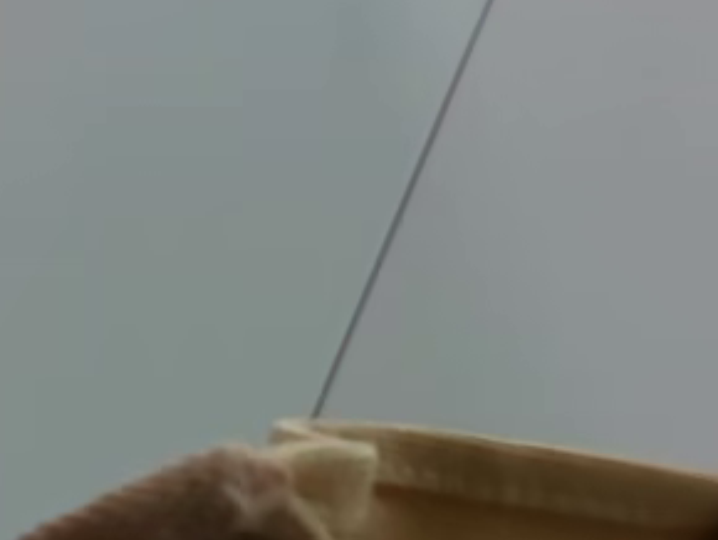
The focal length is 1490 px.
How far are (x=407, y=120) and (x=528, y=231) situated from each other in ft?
0.293

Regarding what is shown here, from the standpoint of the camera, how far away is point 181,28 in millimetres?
786

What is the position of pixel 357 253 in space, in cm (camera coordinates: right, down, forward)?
(-0.1, -0.7, 68.1)

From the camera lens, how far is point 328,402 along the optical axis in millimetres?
654

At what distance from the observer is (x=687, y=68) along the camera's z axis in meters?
0.664

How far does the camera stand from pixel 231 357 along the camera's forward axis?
0.680 metres

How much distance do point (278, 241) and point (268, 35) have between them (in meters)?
0.121

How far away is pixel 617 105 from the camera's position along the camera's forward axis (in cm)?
66.8

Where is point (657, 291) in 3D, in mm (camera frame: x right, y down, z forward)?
(121, 9, 619)

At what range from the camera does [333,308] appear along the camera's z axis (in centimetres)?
67.2

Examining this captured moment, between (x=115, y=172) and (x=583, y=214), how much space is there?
0.247m

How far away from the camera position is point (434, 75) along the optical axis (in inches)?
28.00

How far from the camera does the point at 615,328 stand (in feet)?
2.028

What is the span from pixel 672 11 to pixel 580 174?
87 mm

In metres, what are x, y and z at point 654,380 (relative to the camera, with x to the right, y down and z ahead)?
(0.117, 0.044, 0.601)

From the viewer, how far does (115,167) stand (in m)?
0.760

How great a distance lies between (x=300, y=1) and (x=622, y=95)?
0.182 m

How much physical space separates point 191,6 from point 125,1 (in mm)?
44
